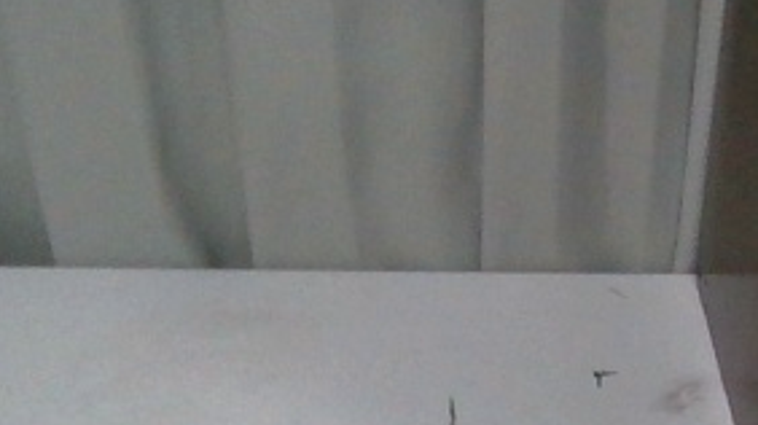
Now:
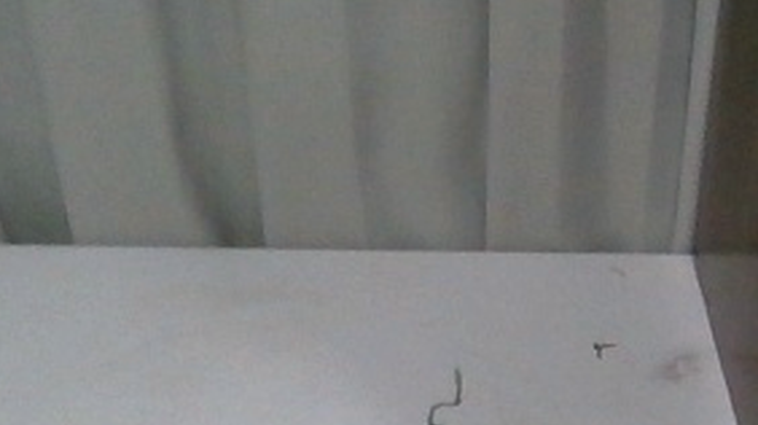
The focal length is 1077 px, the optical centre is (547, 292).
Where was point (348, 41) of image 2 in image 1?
[337, 57]
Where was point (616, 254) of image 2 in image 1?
[616, 274]
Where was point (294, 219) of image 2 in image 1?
[283, 238]
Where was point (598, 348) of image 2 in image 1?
[597, 376]
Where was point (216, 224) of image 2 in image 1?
[202, 244]
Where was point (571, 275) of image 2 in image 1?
[569, 297]
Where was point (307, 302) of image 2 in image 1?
[296, 327]
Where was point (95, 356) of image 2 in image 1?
[74, 386]
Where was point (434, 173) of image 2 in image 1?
[427, 192]
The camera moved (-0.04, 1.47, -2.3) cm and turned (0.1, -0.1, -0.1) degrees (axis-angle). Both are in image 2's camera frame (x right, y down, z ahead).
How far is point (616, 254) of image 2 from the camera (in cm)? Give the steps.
Match in image 1: (616, 274)
Lens distortion: small
Without the rotation = (616, 274) rotated by (-0.1, 0.1, 0.1) degrees = (618, 276)
Parallax in y = 276 - 254 = 22 px
Pixels from centre = 276 - 292 = -16 px
Depth = (focal length × move down - pixels from centre × move ahead) / parallax = (1077 × 1.47 - (-16) × (-2.3)) / 22 = (1583.19 - 36.8) / 22 = 1546.39 / 22 = 70.3 cm
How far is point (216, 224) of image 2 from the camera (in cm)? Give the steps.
Match in image 1: (202, 244)
Lens distortion: small
Without the rotation = (202, 244) rotated by (-0.1, 0.1, 0.1) degrees = (204, 245)
Parallax in y = 245 - 224 = 21 px
Pixels from centre = 245 - 292 = -47 px
Depth = (focal length × move down - pixels from centre × move ahead) / parallax = (1077 × 1.47 - (-47) × (-2.3)) / 21 = (1583.19 - 108.1) / 21 = 1475.09 / 21 = 70.2 cm
